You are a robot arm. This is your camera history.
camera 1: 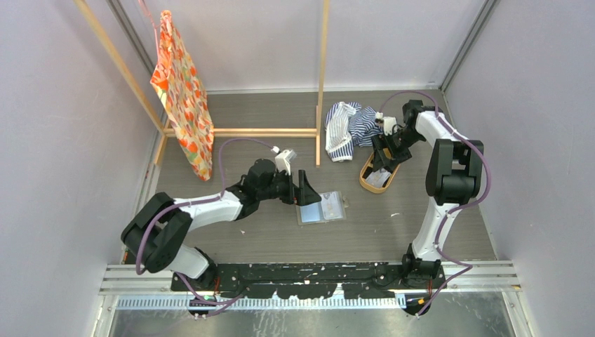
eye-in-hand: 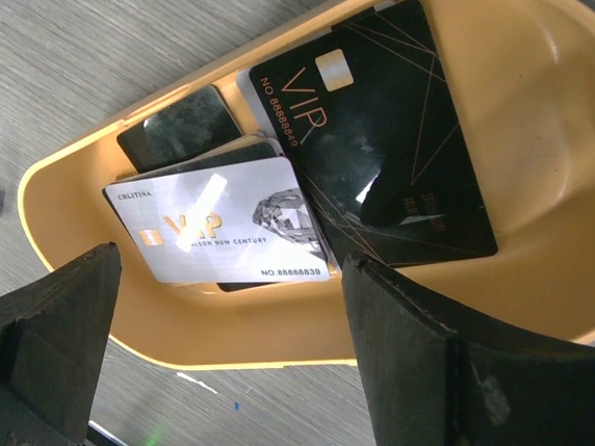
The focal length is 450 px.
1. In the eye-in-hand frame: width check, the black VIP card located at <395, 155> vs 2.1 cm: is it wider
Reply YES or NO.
YES.
